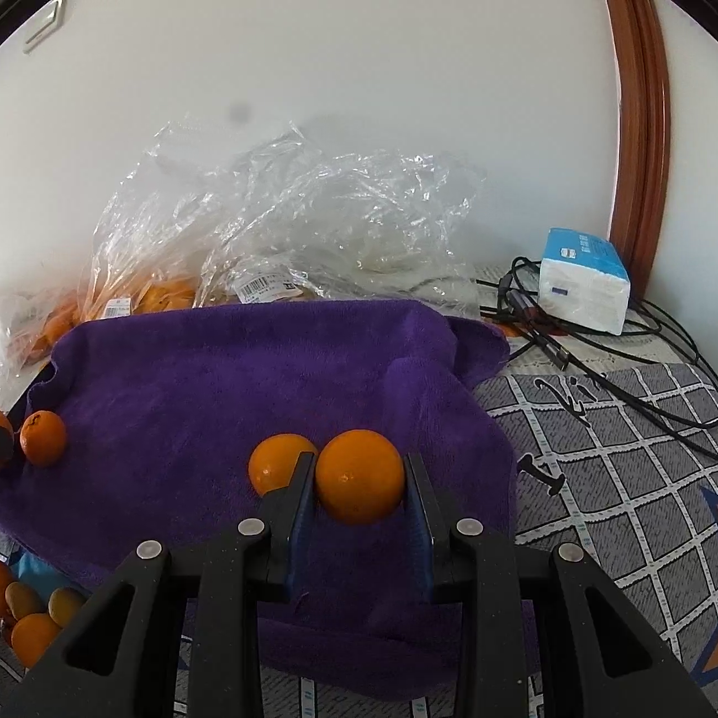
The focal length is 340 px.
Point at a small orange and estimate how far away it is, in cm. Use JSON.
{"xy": [360, 477], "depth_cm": 9.9}
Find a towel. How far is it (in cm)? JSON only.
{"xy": [167, 402], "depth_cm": 21.1}
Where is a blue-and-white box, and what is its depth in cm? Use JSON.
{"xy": [585, 283], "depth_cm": 23.9}
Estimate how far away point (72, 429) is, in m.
0.19
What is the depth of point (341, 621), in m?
0.11
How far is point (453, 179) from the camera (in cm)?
26.6
